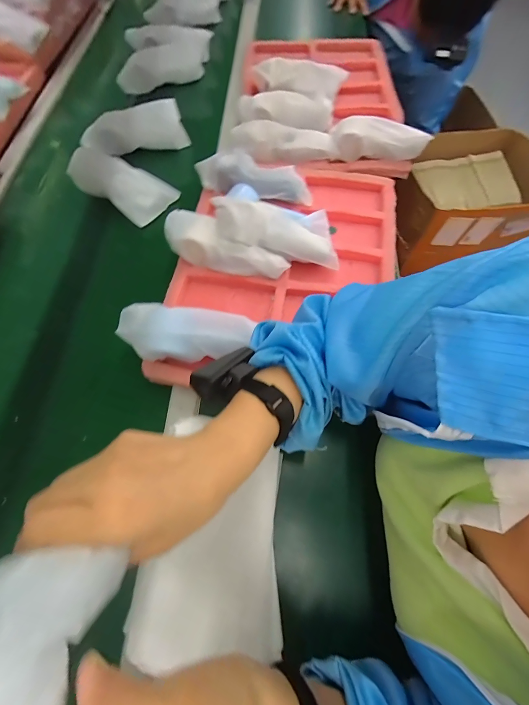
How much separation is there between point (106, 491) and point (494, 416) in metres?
0.219

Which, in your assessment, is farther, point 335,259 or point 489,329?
point 335,259

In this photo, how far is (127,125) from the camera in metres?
0.569

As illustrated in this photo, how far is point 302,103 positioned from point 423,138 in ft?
0.775

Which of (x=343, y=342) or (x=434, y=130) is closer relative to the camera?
(x=343, y=342)

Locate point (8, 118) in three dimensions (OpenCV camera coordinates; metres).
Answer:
(-0.535, -0.489, 0.630)

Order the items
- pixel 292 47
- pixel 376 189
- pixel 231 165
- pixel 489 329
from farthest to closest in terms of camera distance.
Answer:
pixel 292 47, pixel 376 189, pixel 231 165, pixel 489 329

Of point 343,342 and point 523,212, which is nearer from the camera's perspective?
point 343,342

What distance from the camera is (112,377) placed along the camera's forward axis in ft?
2.012

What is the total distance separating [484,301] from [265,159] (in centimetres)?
53.8

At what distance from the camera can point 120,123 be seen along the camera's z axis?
1.855 ft

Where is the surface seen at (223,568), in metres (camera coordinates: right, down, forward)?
(-0.044, 0.231, 0.323)

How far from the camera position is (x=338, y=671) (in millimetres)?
246

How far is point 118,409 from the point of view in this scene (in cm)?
61.7

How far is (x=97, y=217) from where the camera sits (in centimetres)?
56.1

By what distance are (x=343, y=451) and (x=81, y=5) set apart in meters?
1.281

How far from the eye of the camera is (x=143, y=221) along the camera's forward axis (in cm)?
54.6

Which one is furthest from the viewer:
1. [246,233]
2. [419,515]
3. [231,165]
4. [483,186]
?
[483,186]

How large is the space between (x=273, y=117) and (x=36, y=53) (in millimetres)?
569

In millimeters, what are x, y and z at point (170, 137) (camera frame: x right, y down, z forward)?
(-190, -435, 612)

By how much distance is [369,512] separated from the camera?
395mm

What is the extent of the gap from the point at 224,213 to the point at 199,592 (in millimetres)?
458

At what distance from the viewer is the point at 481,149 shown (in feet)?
3.200
